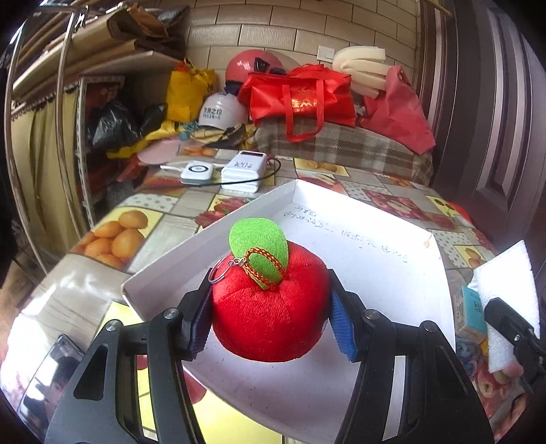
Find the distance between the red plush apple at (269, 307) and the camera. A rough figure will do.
3 in
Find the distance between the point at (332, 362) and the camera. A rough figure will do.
5 in
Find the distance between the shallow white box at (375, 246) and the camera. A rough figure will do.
11 in
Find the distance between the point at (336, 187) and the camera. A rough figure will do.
18 in
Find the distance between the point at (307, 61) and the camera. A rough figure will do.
31 in
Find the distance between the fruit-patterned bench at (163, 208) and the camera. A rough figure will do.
11 in
